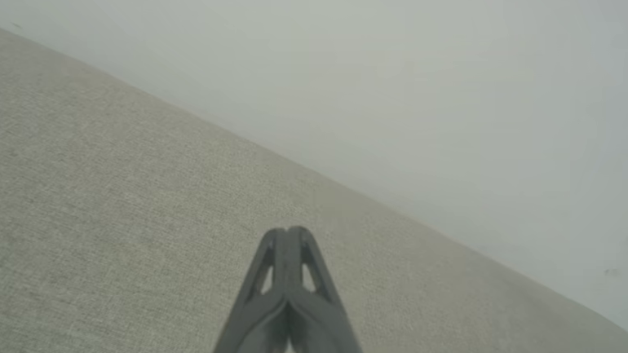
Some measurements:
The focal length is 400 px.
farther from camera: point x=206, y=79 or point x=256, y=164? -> point x=206, y=79
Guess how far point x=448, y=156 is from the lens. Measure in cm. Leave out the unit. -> 67.0
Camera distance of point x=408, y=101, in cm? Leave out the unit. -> 62.3
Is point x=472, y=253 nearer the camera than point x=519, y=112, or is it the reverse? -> point x=472, y=253
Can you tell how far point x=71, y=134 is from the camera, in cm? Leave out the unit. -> 29.7
